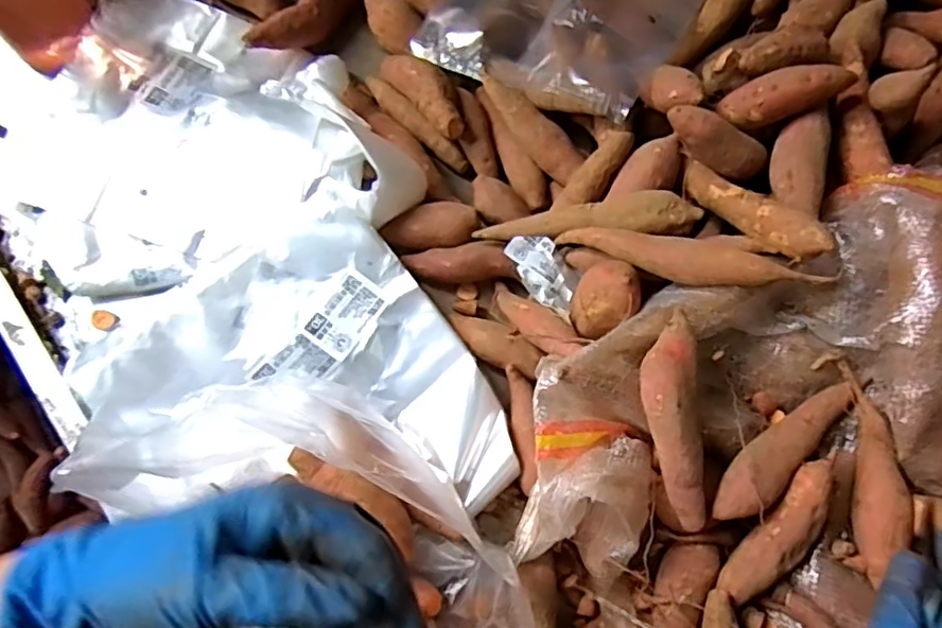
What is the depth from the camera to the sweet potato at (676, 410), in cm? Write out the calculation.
Opposite edges: (675, 314), (689, 533)
Actual size across the line of sight ≈ 13.7 cm
Size in the image = √((689 − 675)² + (533 − 314)²) = 219 px
Focal length ≈ 640 px
Distance from the camera = focal length × actual size / size in the image = 640 × 13.7 / 219 = 40.0 cm
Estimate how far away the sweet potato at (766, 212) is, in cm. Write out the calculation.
Opposite edges: (684, 178), (833, 248)
Actual size across the line of sight ≈ 11.7 cm
Size in the image = √((833 − 684)² + (248 − 178)²) = 165 px
Distance from the camera = focal length × actual size / size in the image = 640 × 11.7 / 165 = 45.4 cm
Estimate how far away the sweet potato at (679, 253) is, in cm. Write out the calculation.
Opposite edges: (558, 244), (834, 277)
Actual size across the line of sight ≈ 19.0 cm
Size in the image = √((834 − 558)² + (277 − 244)²) = 278 px
Distance from the camera = focal length × actual size / size in the image = 640 × 19.0 / 278 = 43.7 cm
